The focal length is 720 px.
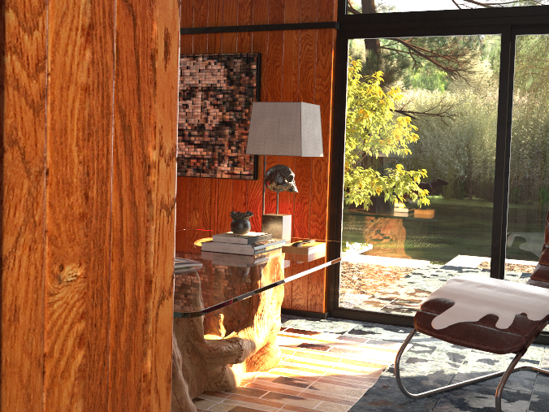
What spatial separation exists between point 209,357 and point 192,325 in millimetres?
184

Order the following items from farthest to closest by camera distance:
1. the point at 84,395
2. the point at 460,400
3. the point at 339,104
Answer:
the point at 339,104, the point at 460,400, the point at 84,395

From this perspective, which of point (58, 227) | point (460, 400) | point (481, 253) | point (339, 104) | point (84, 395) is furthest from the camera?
point (339, 104)

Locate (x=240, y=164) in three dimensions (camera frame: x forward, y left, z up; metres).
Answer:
(4.96, 0.23, 0.29)

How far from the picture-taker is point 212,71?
198 inches

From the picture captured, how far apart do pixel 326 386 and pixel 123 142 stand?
2.75 m

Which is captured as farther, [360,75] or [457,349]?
[360,75]

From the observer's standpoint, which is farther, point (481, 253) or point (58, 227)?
point (481, 253)

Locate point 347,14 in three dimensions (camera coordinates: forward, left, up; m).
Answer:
(4.74, -0.48, 1.27)

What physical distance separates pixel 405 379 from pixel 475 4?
2.32 meters

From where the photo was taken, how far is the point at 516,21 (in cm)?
429

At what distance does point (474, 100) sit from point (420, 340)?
1.51 metres

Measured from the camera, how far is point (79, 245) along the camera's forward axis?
85 cm

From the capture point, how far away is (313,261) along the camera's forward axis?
10.5 feet

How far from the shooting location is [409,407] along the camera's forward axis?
10.5 feet

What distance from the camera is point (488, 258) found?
4463mm

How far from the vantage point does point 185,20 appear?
5.15 m

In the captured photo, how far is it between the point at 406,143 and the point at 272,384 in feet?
6.30

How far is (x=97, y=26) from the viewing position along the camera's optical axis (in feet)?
2.81

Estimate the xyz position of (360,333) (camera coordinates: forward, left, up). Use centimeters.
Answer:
(449, -54, -79)

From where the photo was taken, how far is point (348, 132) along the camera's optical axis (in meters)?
4.79

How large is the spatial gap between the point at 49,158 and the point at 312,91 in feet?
13.4

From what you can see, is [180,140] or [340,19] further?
[180,140]
